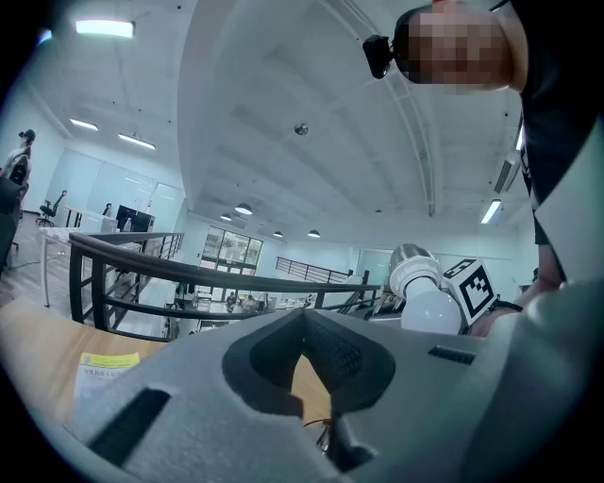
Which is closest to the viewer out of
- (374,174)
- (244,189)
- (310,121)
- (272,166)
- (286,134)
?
(310,121)

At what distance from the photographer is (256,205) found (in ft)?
22.642

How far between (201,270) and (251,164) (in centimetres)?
448.5

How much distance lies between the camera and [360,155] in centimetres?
282.7

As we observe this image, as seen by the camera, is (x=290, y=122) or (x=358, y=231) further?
(x=358, y=231)

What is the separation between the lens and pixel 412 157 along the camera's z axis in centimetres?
231.5

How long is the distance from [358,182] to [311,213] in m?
3.407

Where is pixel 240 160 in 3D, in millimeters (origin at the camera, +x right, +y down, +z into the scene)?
(-1972, -2491, 3965)

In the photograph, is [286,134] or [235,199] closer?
[286,134]

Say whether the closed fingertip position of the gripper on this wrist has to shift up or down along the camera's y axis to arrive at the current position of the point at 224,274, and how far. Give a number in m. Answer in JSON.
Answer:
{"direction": "down", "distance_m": 0.124}

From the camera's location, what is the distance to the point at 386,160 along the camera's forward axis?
272.3 centimetres

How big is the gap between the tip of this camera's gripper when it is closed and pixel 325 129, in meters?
3.252

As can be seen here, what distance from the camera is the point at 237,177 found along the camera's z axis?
4.880m

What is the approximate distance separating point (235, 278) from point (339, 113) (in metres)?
2.899

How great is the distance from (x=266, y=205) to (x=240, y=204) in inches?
116.09

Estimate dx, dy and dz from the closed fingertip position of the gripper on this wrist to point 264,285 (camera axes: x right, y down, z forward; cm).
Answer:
(-23.0, 21.7, 68.9)

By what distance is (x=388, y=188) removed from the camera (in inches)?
144.39

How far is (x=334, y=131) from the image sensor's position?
2.395 m

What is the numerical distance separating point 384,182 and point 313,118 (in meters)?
2.538

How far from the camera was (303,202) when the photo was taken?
6.133m

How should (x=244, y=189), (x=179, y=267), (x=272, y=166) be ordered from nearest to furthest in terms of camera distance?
(x=179, y=267), (x=272, y=166), (x=244, y=189)

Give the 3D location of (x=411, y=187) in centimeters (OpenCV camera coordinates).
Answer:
(302.6, -144.7, 325.0)

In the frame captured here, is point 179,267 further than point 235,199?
No

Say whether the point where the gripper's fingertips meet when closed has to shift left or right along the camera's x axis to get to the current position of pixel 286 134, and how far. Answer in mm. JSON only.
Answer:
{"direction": "left", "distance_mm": 368}

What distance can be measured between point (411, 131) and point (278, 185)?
14.538 ft

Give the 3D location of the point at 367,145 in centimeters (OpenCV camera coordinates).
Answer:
(135.4, -195.7, 250.7)

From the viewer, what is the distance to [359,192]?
4.402 metres
